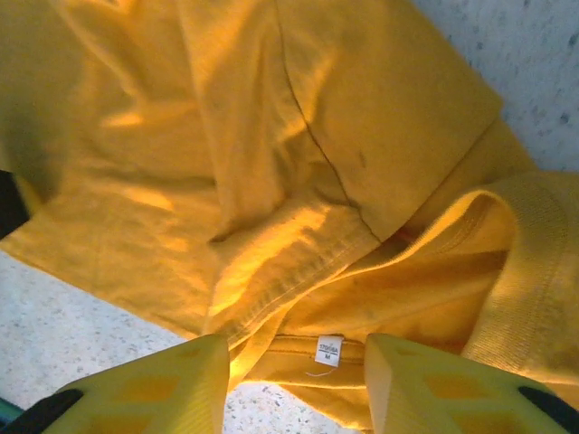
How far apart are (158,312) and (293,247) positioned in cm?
13.5

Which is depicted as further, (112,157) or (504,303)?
(112,157)

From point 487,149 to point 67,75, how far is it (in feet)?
0.935

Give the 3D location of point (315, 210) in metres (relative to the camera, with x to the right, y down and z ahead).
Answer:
(0.012, -0.005, 0.171)

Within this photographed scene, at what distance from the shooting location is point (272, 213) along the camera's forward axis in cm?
18.0

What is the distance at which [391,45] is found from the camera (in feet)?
0.541

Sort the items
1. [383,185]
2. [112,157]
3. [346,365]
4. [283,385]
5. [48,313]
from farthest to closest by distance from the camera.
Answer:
[48,313]
[112,157]
[283,385]
[346,365]
[383,185]

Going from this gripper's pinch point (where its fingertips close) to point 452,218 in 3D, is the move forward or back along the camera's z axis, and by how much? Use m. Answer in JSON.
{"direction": "forward", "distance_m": 0.047}

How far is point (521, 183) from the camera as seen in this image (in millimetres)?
133

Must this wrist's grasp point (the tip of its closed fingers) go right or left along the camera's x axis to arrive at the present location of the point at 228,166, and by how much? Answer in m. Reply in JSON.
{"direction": "left", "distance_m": 0.036}

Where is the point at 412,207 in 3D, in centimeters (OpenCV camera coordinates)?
(5.5, -0.6, 16.1)

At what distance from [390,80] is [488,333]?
0.118 metres

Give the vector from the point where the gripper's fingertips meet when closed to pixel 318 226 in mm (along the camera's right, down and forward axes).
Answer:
(12, -32, 79)

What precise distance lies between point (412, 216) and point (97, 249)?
23.1cm

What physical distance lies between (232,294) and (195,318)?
0.070 meters

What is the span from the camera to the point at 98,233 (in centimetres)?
26.7

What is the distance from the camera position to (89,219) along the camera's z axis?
269 mm

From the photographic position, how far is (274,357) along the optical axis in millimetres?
215

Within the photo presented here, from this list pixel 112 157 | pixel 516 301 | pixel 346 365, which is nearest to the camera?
pixel 516 301

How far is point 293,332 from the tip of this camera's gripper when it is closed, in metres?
0.118

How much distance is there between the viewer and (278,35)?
0.576 feet

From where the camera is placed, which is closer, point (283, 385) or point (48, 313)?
point (283, 385)

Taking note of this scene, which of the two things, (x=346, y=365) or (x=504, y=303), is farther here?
(x=346, y=365)

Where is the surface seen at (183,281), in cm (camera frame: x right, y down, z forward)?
(-7.3, 4.1, 24.0)

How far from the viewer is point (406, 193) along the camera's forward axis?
0.532ft

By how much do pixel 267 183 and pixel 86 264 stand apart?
184 mm

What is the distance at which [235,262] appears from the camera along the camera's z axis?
179mm
